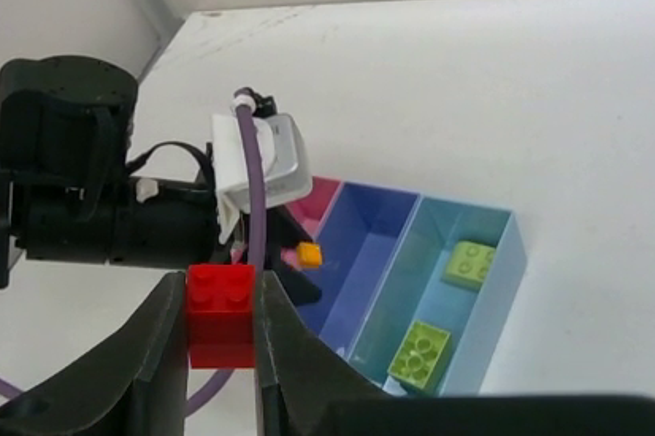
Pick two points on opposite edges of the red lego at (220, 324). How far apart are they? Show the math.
Real size ≈ 2.3 cm
Opposite edges: (220, 265), (220, 367)
Apparent size = 367 − 265 = 102 px
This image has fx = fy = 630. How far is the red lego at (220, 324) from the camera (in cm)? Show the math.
Distance = focal length × real size / apparent size = 630 × 2.3 / 102 = 14.2 cm
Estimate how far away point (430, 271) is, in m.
0.527
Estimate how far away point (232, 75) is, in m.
0.855
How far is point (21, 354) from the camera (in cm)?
73.7
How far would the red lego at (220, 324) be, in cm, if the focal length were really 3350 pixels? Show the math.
Distance = focal length × real size / apparent size = 3350 × 2.3 / 102 = 75.5 cm
